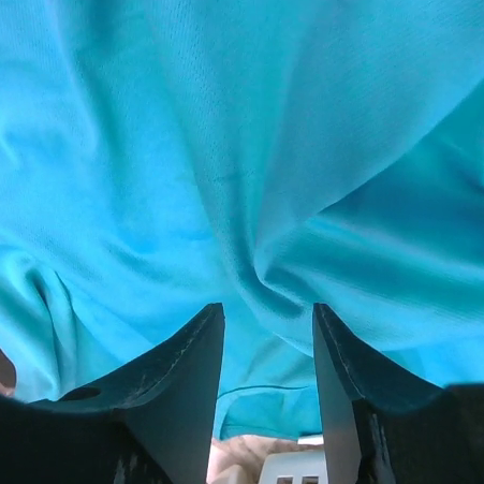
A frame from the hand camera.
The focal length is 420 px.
fingers to the shirt near [281, 158] how far
Reply in plain English. Answer: I estimate 6.3 centimeters.
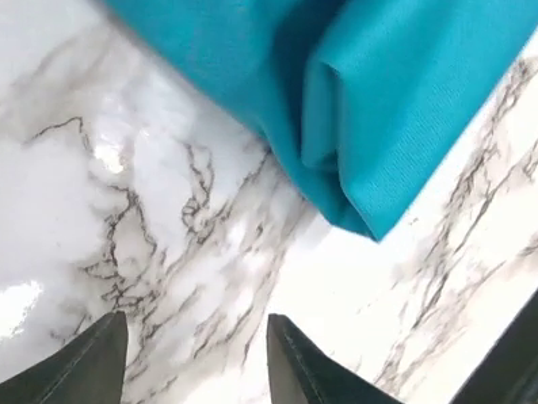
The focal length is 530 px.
fingers to the t-shirt near [378, 76] how far
Reply in plain English. Answer: I estimate 8.4 centimeters.
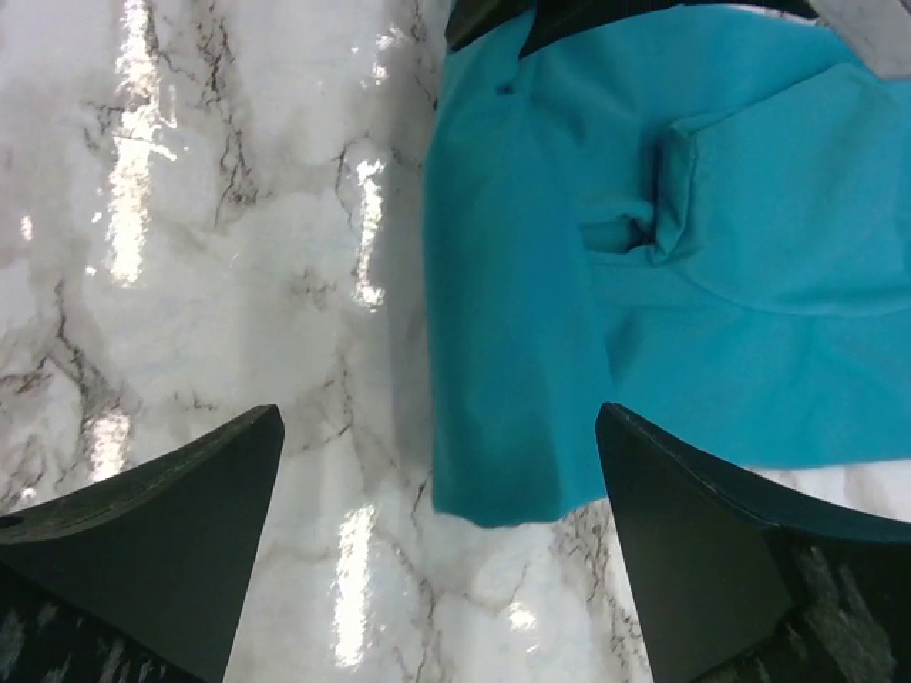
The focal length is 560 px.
fingers to the t-shirt near [513, 413] how far
Reply in plain English. Answer: I estimate 3.8 centimeters.
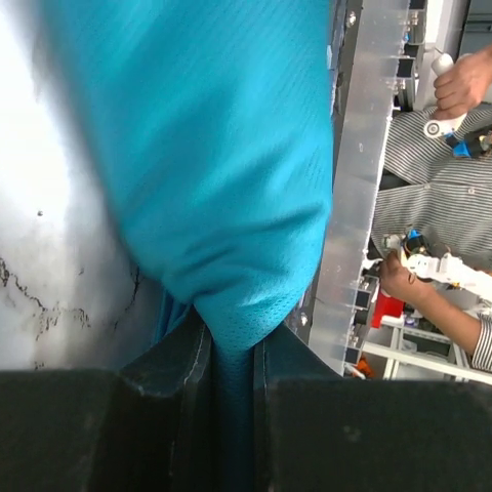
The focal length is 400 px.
fingers to the cloth near [224, 185] how far
Reply in plain English. Answer: I estimate 6.1 centimeters.
